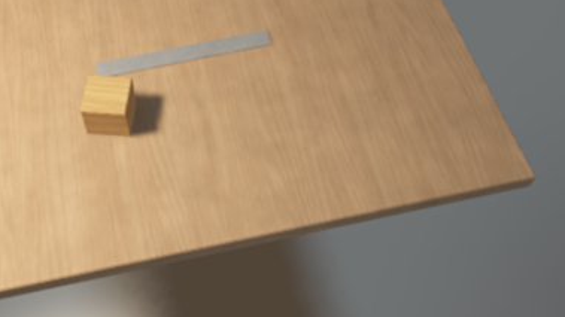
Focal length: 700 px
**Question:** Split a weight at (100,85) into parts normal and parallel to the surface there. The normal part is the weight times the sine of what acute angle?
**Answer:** 90 degrees

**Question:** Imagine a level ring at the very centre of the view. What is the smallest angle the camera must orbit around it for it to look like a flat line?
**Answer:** 61 degrees

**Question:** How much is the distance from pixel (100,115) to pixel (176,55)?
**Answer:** 7 in

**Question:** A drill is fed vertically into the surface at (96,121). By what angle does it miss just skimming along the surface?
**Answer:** 0 degrees

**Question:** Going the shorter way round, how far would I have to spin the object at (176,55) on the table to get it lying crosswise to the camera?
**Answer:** 16 degrees

